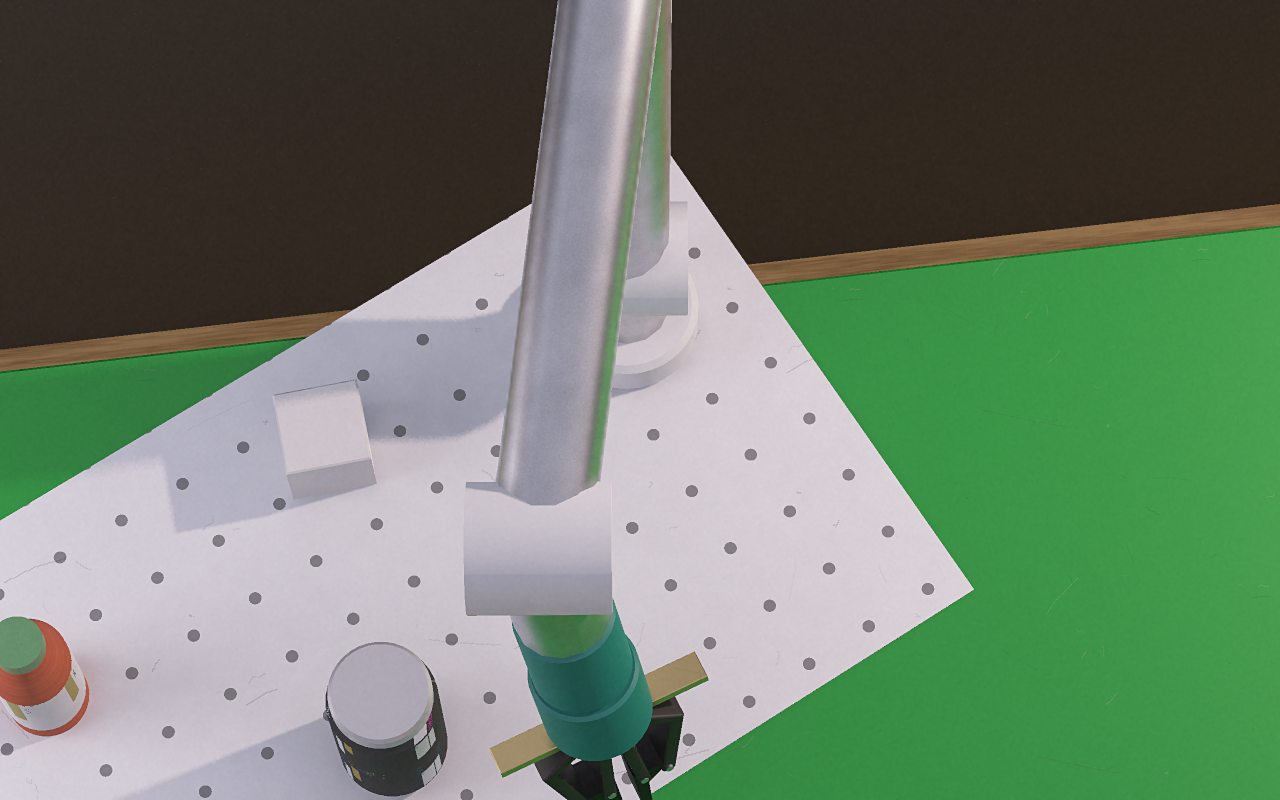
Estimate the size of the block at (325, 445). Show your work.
Physical size ~ 6.5 cm
Edges: (314, 387), (334, 491)
Apparent size = sqrt((334 - 314)**2 + (491 - 387)**2) = 106 px
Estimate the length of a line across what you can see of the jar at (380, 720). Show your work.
Physical size ~ 6.2 cm
Edges: (333, 735), (440, 702)
Apparent size = sqrt((440 - 333)**2 + (735 - 702)**2) = 112 px
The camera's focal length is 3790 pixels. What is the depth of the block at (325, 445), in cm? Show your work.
Depth = focal length * physical size / apparent size = 3790 * 6.5 / 106 = 232.4 cm
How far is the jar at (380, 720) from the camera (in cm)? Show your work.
Depth = focal length * physical size / apparent size = 3790 * 6.2 / 112 = 209.8 cm
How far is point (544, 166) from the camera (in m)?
1.843
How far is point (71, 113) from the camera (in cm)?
254.3
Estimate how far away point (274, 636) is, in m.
2.231
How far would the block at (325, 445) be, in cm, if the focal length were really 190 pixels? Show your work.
Depth = focal length * physical size / apparent size = 190 * 6.5 / 106 = 11.7 cm
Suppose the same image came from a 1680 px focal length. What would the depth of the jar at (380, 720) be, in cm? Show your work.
Depth = focal length * physical size / apparent size = 1680 * 6.2 / 112 = 93.0 cm
